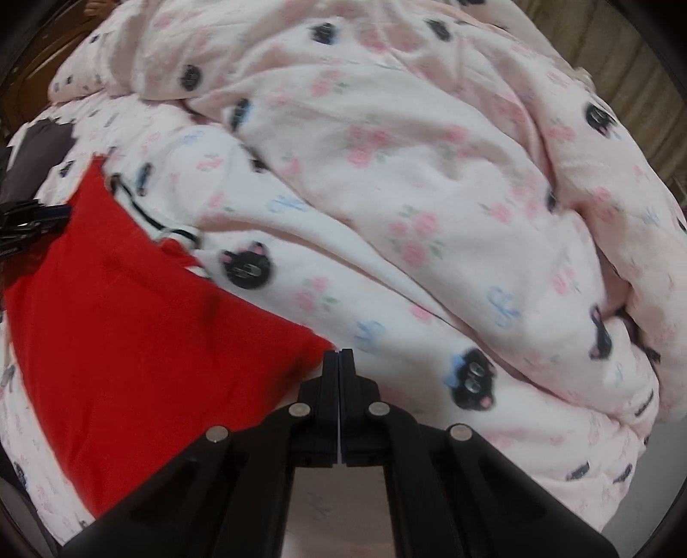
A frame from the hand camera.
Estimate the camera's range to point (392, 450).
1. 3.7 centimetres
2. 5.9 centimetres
2
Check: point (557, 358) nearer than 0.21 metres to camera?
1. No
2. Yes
2
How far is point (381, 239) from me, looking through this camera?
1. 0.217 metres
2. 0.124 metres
2
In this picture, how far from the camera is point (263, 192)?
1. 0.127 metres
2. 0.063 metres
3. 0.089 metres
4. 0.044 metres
1
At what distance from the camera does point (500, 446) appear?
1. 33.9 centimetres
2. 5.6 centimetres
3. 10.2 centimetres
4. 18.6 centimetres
3
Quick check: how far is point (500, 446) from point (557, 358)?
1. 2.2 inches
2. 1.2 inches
1
